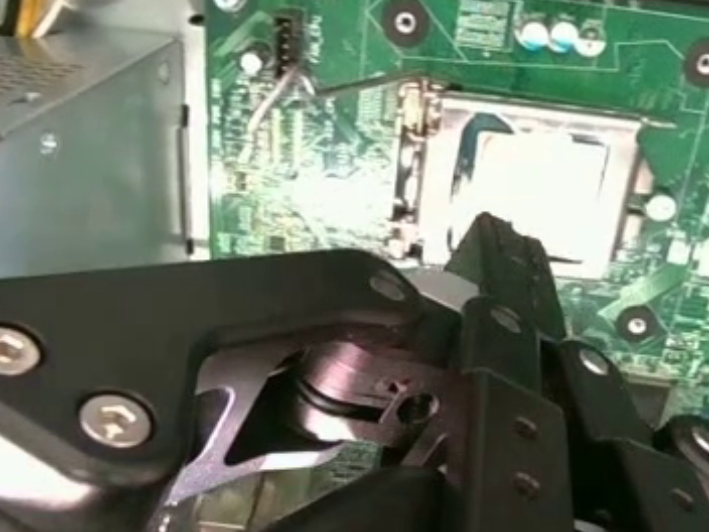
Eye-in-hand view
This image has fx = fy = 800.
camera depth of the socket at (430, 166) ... 211 millimeters
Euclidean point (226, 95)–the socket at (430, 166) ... 56 millimeters
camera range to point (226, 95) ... 216 millimeters
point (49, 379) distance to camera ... 75 millimeters
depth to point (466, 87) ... 205 millimeters
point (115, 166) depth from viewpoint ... 186 millimeters
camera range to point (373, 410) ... 116 millimeters
